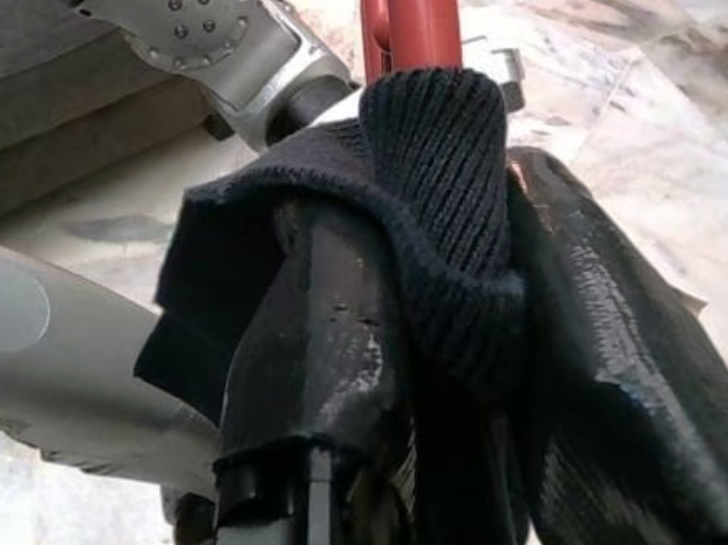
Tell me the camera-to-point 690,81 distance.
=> 144 centimeters
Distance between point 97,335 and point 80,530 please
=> 70 centimeters
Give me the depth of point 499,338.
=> 6 centimeters
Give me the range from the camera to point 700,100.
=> 140 centimeters
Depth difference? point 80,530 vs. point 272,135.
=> 60 centimeters
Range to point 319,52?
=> 31 centimeters
